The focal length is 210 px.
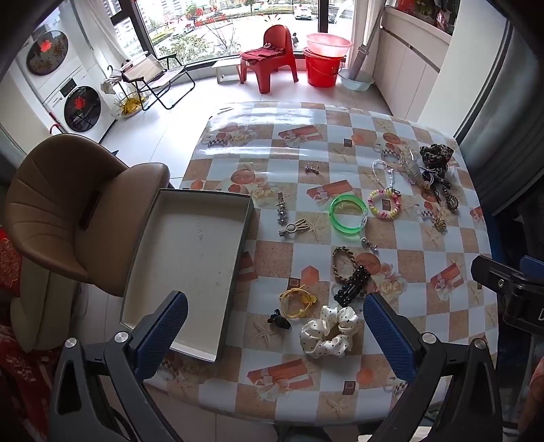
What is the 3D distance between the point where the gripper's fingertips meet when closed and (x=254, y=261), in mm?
233

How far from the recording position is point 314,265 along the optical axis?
0.351 metres

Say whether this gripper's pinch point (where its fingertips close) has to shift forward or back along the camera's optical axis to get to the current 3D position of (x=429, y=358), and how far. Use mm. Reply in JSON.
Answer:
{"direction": "back", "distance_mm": 79}

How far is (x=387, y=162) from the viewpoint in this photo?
424 millimetres

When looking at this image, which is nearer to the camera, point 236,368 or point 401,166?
point 236,368

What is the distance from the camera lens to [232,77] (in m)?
1.607

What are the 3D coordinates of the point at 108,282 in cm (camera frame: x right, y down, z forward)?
(-50.8, 15.2, 48.3)

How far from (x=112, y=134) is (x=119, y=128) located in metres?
0.099

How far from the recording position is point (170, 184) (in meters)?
0.739

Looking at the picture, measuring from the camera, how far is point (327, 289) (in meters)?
0.333

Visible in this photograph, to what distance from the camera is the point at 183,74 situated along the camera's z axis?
5.288 feet

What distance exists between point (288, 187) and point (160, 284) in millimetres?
315

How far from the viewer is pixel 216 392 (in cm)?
26.7

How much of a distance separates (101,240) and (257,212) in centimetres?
58.3

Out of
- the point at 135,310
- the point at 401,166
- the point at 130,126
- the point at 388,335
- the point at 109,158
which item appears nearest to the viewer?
the point at 388,335

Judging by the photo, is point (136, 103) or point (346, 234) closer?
point (346, 234)

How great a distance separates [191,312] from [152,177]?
0.520 metres

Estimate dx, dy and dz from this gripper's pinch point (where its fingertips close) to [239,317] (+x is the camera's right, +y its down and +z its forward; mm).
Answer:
(-57, 105, 194)

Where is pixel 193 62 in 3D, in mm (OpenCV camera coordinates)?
(-858, -1804, 1553)

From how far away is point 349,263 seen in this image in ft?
1.135

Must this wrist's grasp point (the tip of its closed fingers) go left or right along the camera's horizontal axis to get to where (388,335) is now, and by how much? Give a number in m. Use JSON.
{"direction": "right", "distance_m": 0.053}

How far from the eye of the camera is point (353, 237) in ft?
1.193

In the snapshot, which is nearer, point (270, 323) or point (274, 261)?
point (270, 323)

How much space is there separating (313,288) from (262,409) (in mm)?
229

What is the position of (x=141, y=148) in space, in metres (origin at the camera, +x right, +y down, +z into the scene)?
(-1.067, -0.671, 1.336)

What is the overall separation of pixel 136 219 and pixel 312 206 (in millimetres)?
534

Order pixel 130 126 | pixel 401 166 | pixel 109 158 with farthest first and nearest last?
pixel 130 126
pixel 109 158
pixel 401 166
